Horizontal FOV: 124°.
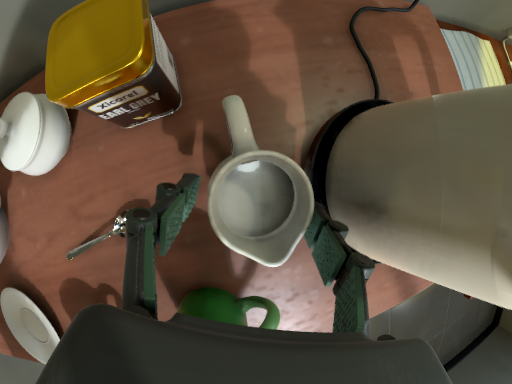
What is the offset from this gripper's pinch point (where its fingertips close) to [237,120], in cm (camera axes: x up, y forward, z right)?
(5.7, -3.4, -0.8)

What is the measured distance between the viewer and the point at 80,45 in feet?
0.325

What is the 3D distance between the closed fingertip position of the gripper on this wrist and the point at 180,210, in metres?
0.055

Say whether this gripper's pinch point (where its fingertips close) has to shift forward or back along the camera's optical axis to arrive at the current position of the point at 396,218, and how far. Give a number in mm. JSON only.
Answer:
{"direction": "back", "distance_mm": 52}

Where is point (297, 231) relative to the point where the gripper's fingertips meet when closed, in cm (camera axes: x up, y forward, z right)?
(-1.0, -3.0, 2.8)

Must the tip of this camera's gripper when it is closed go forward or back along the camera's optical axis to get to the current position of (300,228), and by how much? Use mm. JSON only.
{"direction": "back", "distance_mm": 31}

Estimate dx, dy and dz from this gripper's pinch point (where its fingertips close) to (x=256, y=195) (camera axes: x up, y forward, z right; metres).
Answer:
(0.011, 0.020, 0.003)

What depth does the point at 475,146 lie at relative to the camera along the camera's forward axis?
69mm

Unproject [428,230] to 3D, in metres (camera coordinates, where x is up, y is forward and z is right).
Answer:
(-0.019, 0.093, 0.085)

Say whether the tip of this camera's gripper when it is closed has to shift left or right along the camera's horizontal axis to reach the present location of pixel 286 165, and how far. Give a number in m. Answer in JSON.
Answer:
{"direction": "right", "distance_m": 0.021}

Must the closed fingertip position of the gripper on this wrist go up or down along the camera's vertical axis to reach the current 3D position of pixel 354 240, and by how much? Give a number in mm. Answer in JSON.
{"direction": "down", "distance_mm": 27}

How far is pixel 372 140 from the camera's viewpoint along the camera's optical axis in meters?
0.147

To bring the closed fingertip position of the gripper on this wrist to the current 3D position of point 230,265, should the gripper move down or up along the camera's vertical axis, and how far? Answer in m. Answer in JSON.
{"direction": "down", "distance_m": 0.062}

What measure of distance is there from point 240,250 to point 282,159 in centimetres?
5.8

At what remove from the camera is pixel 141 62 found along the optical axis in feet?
0.362

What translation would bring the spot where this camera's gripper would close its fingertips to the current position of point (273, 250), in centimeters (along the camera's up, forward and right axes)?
(-2.3, -2.3, 1.4)

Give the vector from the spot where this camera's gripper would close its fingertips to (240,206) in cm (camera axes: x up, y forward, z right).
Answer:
(0.3, 2.0, -1.0)

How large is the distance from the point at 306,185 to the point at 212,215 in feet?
0.185

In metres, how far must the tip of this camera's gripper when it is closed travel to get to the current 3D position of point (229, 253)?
0.086

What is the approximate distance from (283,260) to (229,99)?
0.106 metres
